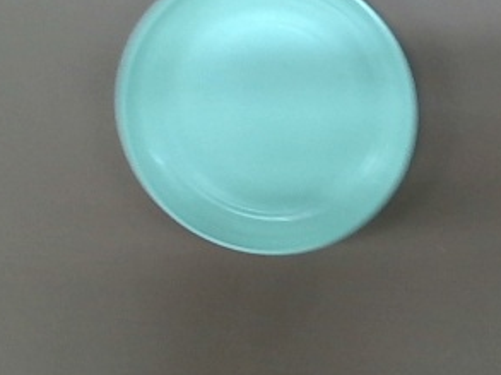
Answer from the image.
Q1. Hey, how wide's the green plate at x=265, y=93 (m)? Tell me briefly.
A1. Maybe 0.200 meters.

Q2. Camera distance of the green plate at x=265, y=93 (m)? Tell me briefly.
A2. Close to 0.455 meters.

